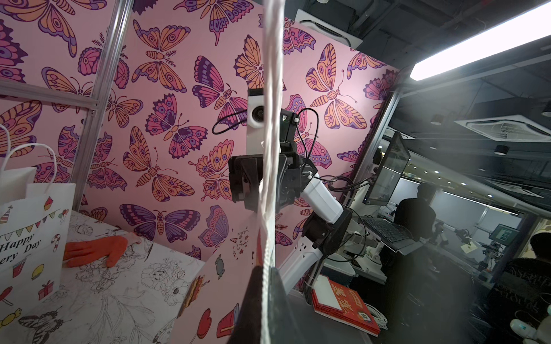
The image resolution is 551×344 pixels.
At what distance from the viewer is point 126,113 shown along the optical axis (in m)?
0.722

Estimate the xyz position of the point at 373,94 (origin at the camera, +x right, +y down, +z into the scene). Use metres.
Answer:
(0.396, -0.257, 0.715)

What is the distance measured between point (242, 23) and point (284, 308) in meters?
0.815

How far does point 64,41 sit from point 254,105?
0.702 metres

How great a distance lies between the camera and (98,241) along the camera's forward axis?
2.071 feet

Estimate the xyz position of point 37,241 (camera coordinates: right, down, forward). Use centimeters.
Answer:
(-46.0, 13.8, 38.7)

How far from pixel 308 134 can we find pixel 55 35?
79.6 centimetres

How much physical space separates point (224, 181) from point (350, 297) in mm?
679

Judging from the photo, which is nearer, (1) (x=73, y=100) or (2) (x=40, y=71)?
(2) (x=40, y=71)

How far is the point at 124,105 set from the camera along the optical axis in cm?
71.8

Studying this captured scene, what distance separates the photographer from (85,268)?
0.548 metres

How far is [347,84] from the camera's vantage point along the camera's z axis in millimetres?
711

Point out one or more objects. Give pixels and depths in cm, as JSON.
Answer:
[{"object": "orange glove", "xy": [95, 252], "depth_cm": 59.7}]

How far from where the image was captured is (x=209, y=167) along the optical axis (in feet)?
2.464

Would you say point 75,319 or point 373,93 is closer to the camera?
point 75,319

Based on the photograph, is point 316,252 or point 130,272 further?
point 130,272

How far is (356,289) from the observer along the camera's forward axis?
3.741 ft

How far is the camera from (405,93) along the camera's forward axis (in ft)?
2.250
